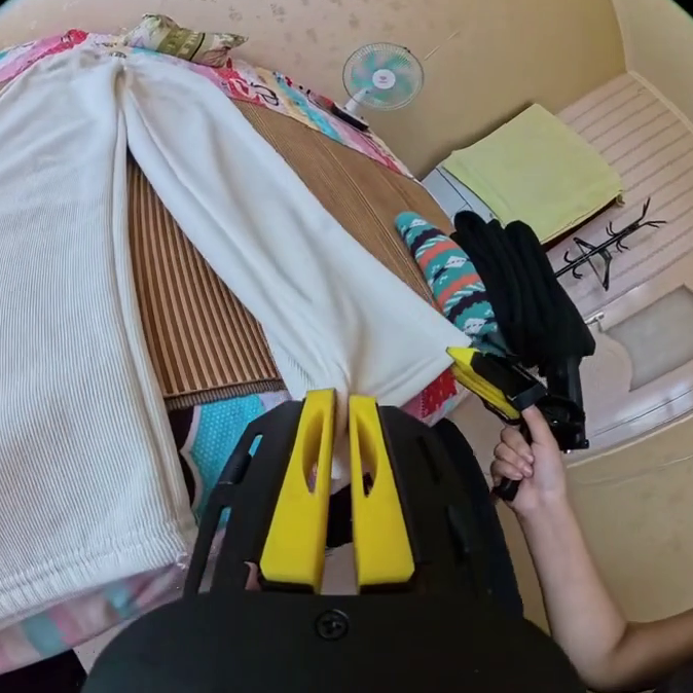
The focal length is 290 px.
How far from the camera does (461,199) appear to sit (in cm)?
203.9

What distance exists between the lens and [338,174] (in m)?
0.702

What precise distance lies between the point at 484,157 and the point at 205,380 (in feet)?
8.456

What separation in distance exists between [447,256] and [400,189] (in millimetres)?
548

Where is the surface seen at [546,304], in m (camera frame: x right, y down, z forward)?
(0.410, -0.101, 0.521)

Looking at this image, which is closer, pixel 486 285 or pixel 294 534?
pixel 294 534

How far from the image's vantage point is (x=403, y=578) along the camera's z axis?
0.170ft

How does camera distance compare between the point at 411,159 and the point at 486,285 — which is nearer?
the point at 486,285

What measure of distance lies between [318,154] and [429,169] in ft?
6.372

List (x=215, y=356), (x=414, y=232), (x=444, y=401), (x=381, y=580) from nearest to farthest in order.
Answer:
1. (x=381, y=580)
2. (x=215, y=356)
3. (x=444, y=401)
4. (x=414, y=232)

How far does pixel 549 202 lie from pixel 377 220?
188.9 centimetres

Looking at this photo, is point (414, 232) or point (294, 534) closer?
point (294, 534)

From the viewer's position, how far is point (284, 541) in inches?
2.36

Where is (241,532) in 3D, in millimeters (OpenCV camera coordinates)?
(-27, 46, 60)

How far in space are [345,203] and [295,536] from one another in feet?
2.152

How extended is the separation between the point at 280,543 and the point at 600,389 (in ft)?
9.081

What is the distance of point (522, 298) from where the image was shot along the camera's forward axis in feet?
1.710

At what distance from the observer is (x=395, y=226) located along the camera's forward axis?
725 mm

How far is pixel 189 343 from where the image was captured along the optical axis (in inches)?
7.88

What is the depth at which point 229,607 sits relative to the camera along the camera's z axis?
1.53 inches

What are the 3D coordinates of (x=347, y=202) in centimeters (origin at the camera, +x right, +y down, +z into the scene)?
(0.1, -32.4, 61.7)

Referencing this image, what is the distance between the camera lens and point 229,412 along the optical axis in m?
0.195

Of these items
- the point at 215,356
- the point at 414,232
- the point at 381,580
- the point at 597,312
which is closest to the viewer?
the point at 381,580
